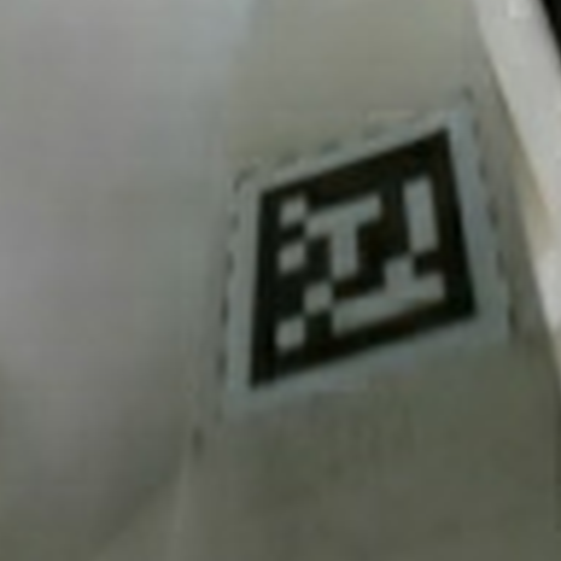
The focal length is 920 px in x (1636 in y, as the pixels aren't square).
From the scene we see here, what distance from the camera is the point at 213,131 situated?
0.15 meters

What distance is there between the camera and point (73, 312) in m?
0.16

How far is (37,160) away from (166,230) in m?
0.02

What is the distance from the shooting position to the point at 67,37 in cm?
14.6

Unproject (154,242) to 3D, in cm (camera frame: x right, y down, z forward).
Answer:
(-2.1, -0.4, 15.6)

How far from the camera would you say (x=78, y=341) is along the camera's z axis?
162 mm

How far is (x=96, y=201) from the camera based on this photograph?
0.505 feet

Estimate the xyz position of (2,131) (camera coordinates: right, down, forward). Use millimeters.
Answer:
(-45, -14, 151)

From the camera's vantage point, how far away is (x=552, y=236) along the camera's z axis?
129 mm

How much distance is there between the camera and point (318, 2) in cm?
13.9

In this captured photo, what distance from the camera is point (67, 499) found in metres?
0.17

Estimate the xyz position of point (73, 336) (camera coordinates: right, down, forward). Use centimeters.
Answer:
(-3.6, 0.5, 16.2)

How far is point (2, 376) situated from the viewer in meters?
0.16
